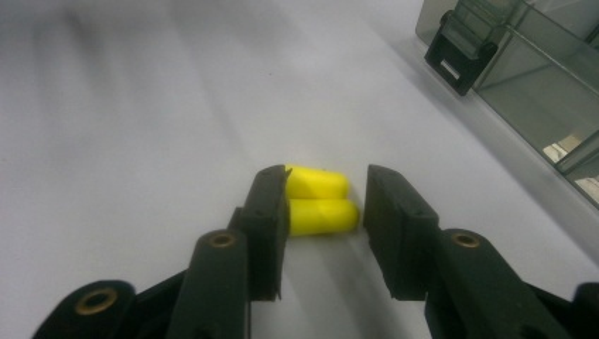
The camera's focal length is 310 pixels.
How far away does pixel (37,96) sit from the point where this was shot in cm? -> 14.5 centimetres.
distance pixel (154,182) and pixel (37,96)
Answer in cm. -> 8.3 centimetres.
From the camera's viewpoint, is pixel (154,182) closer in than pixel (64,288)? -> No.
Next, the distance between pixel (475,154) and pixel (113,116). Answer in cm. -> 15.8 centimetres.
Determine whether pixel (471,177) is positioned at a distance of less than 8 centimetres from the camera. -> No.
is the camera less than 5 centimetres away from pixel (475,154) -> No.
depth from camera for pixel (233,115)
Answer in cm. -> 13.8 centimetres.
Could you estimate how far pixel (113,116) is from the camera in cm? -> 13.8 centimetres.
